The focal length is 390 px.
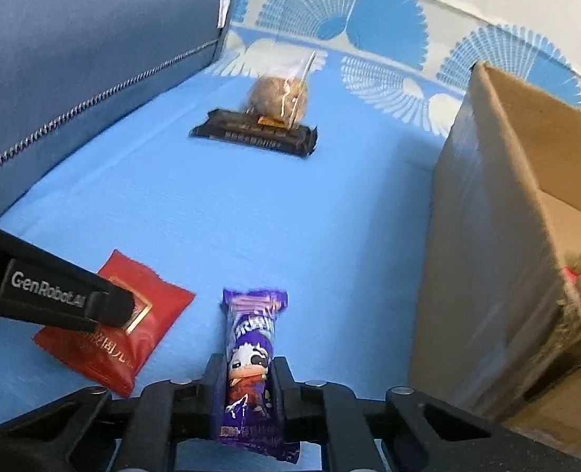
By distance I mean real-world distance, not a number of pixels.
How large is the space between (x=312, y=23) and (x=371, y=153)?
12.30 inches

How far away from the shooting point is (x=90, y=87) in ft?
1.07

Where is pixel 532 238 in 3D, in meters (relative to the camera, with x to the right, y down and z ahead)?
(0.083, -0.001, 0.116)

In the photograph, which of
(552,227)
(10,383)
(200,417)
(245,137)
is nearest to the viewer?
(200,417)

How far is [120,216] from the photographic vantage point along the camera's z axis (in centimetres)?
26.9

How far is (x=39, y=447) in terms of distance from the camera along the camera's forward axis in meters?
0.05

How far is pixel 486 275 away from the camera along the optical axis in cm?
15.1

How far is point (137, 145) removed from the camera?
1.143 feet

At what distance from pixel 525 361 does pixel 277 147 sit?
12.23 inches

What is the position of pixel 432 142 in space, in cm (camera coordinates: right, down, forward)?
(18.0, -12.0, 46.3)

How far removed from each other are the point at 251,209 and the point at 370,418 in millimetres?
231

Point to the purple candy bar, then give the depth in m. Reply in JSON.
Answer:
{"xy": [253, 336], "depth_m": 0.142}

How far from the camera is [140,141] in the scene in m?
0.36

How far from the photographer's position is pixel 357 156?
1.302 feet

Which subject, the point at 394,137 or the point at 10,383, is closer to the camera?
the point at 10,383

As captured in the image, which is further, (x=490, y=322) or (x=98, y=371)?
(x=98, y=371)

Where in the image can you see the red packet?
(127, 336)

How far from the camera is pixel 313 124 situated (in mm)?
438

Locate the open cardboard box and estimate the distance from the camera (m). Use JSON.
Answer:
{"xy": [511, 215], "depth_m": 0.142}
